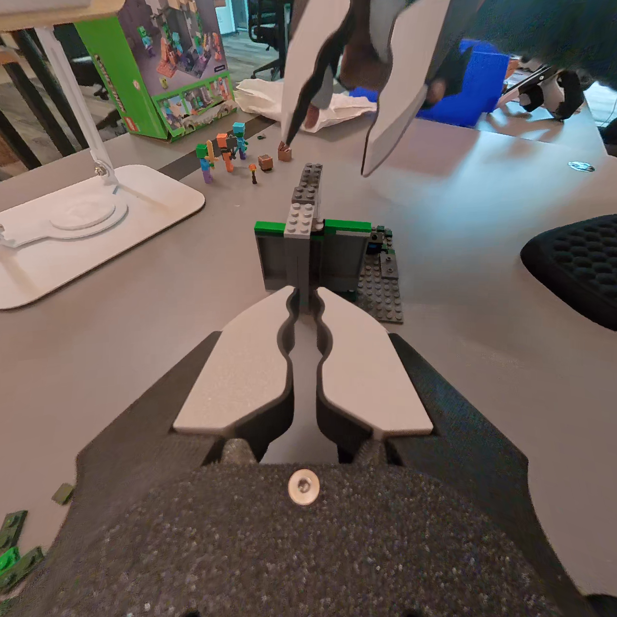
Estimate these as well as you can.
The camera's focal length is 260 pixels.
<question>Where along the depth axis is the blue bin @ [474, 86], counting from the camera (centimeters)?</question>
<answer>About 46.6 centimeters.</answer>
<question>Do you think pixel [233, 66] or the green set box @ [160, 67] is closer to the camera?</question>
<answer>The green set box @ [160, 67].</answer>
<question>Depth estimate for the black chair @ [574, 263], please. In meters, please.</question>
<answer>About 0.244 meters.</answer>
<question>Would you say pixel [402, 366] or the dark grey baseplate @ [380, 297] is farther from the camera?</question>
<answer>The dark grey baseplate @ [380, 297].</answer>
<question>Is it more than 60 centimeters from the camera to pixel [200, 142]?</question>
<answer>No.</answer>
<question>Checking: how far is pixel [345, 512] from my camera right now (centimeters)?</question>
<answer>About 4.6 centimeters.</answer>
